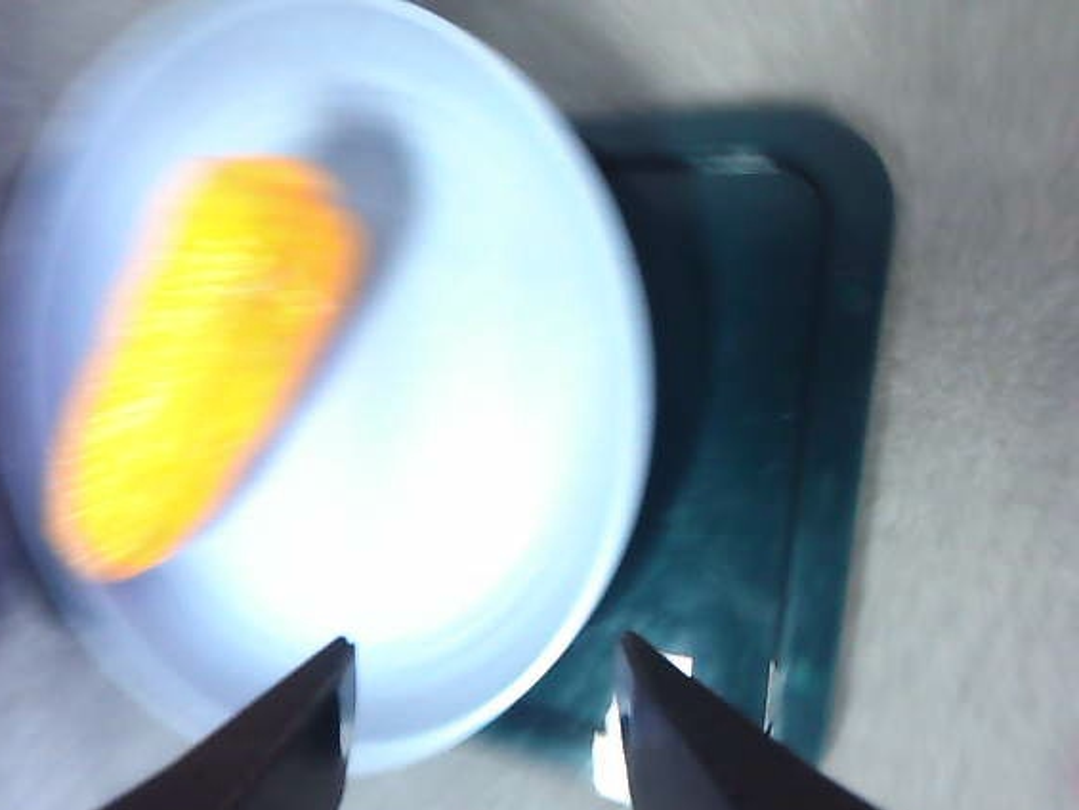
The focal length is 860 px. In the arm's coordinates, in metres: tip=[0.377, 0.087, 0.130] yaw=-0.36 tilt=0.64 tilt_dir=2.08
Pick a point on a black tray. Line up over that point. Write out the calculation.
Black tray: at (774, 383)
Going straight down, the gripper lands at: (680, 590)
Offset right in the picture ≈ 0.022 m
Offset up in the picture ≈ 0.049 m
Picture right, in the arm's axes = (cos(yaw), sin(yaw)) = (cos(-0.36), sin(-0.36)) = (0.936, -0.352)
Picture up, in the arm's axes = (-sin(yaw), cos(yaw)) = (0.352, 0.936)
Move = offset right · picture right + offset up · picture up = 0.022 · (0.936, -0.352) + 0.049 · (0.352, 0.936) = (0.038, 0.038) m
New position = tip + move = (0.377, 0.087) + (0.038, 0.038) = (0.415, 0.125) m
Distance to move = √(0.038² + 0.038²) = 0.054 m
Already lined up (within 0.02 m)? 0.054 ≥ 0.02, so no
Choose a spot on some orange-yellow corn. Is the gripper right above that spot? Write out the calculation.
Orange-yellow corn: at (197, 356)
Going straight down, the gripper lands at: (680, 590)
Offset right in the picture ≈ -0.104 m
Offset up in the picture ≈ 0.055 m
Picture right, in the arm's axes = (cos(yaw), sin(yaw)) = (cos(-0.36), sin(-0.36)) = (0.936, -0.352)
Picture up, in the arm's axes = (-sin(yaw), cos(yaw)) = (0.352, 0.936)
Move = offset right · picture right + offset up · picture up = -0.104 · (0.936, -0.352) + 0.055 · (0.352, 0.936) = (-0.078, 0.088) m
New position = tip + move = (0.377, 0.087) + (-0.078, 0.088) = (0.299, 0.175) m
Distance to move = √((-0.078)² + 0.088²) = 0.118 m
Lined up (within 0.02 m)? 0.118 ≥ 0.02, so no
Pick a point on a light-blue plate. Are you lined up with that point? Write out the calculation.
Light-blue plate: at (487, 461)
Going straight down, the gripper lands at: (680, 590)
Offset right in the picture ≈ -0.049 m
Offset up in the picture ≈ 0.031 m
Picture right, in the arm's axes = (cos(yaw), sin(yaw)) = (cos(-0.36), sin(-0.36)) = (0.936, -0.352)
Picture up, in the arm's axes = (-sin(yaw), cos(yaw)) = (0.352, 0.936)
Move = offset right · picture right + offset up · picture up = -0.049 · (0.936, -0.352) + 0.031 · (0.352, 0.936) = (-0.035, 0.046) m
New position = tip + move = (0.377, 0.087) + (-0.035, 0.046) = (0.342, 0.133) m
Distance to move = √((-0.035)² + 0.046²) = 0.058 m
Lined up (within 0.02 m)? 0.058 ≥ 0.02, so no
